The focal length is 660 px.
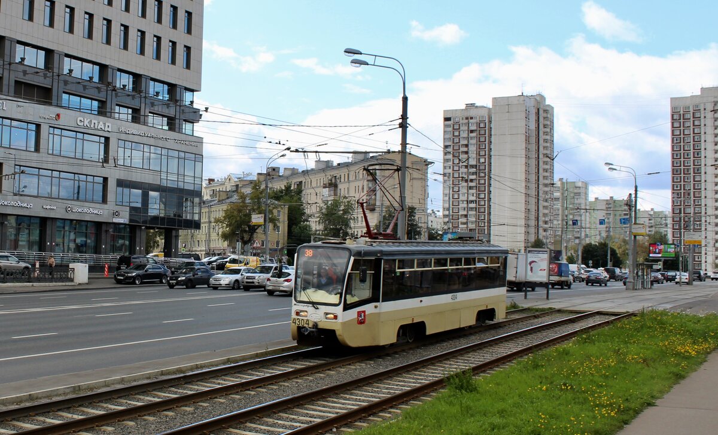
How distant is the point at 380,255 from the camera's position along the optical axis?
583 inches

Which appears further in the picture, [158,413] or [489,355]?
[489,355]

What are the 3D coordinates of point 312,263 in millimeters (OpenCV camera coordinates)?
(-1043, 1023, 14688)

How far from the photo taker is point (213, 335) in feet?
59.3

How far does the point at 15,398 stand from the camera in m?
9.60

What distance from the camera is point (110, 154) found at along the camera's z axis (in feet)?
182

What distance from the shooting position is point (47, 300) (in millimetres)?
30125

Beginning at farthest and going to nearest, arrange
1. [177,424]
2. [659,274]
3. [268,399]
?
1. [659,274]
2. [268,399]
3. [177,424]

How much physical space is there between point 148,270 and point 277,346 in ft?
111

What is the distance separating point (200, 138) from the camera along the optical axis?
64.1 m

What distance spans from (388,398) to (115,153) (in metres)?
51.0

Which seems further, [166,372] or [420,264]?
[420,264]

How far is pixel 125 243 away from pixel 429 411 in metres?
54.5

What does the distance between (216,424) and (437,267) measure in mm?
9515

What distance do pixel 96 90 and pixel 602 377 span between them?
51636mm

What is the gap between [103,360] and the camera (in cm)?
1382

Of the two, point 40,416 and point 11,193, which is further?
point 11,193

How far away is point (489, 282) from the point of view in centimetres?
1988

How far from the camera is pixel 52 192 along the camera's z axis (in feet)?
169

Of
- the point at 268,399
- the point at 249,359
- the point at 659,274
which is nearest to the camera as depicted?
the point at 268,399

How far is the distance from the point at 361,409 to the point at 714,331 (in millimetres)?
12754

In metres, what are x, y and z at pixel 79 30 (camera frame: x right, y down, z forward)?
(-22.24, -14.89, 52.59)

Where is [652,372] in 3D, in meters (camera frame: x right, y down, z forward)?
(5.09, 2.69, 11.47)
